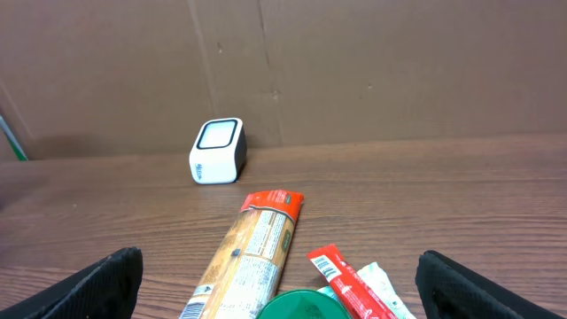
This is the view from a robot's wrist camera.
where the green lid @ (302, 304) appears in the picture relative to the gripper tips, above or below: below
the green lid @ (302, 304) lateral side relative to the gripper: right
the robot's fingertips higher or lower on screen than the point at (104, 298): higher
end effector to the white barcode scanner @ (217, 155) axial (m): 0.400
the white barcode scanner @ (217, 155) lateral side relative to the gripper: left
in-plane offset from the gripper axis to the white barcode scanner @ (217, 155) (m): 0.117 left, 0.140 down
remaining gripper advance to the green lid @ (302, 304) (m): 0.063
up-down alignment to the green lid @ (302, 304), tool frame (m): 0.099 down
